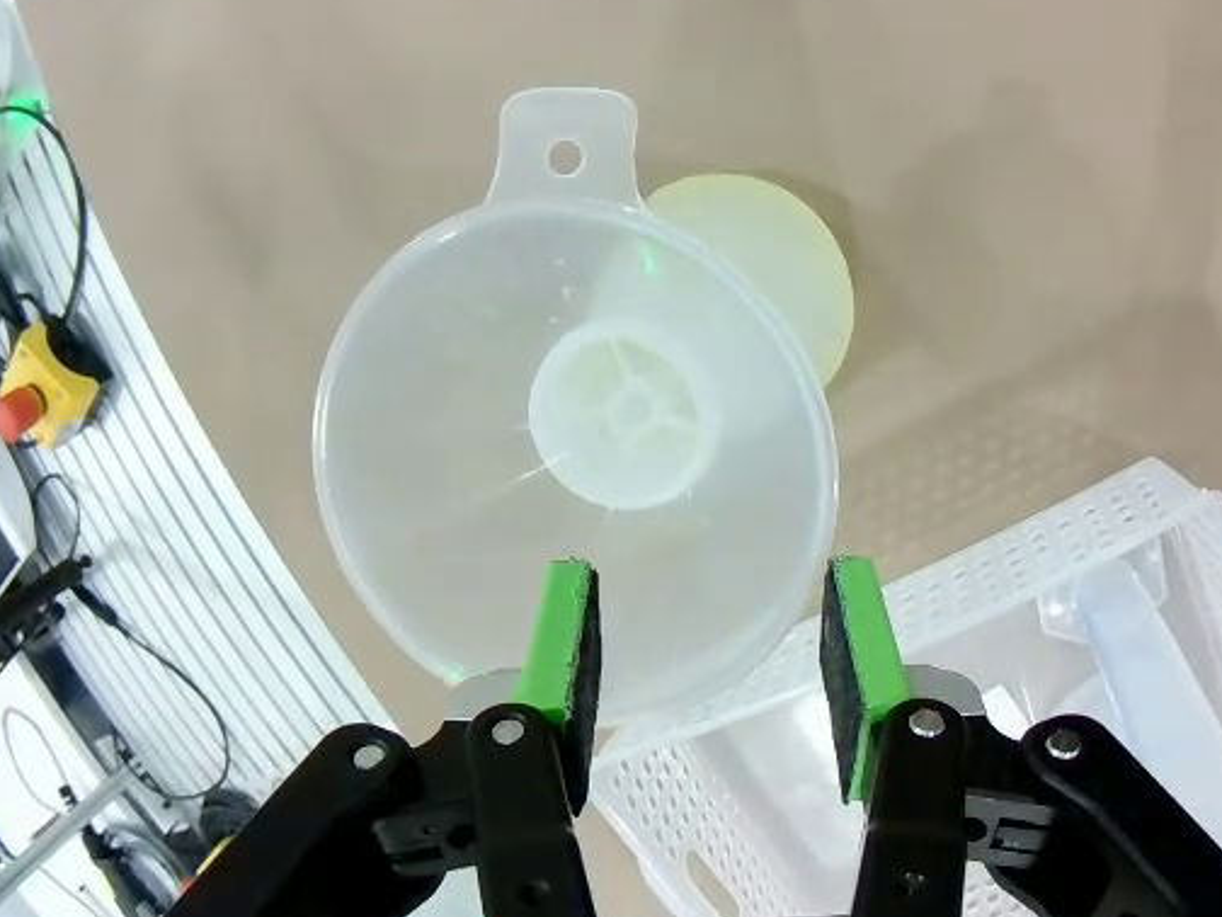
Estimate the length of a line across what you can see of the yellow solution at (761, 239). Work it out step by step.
Real size ≈ 8.9 cm
Edge pixels: (698, 175), (853, 332)
Apparent size = √((853 − 698)² + (332 − 175)²) = 221 px
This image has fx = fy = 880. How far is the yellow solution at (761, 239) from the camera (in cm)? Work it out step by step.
Depth = focal length × real size / apparent size = 880 × 8.9 / 221 = 35.4 cm
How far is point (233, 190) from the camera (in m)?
0.399
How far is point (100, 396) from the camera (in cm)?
63.9
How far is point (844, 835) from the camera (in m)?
0.426
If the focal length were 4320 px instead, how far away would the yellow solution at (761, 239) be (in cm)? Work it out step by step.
Depth = focal length × real size / apparent size = 4320 × 8.9 / 221 = 174.0 cm
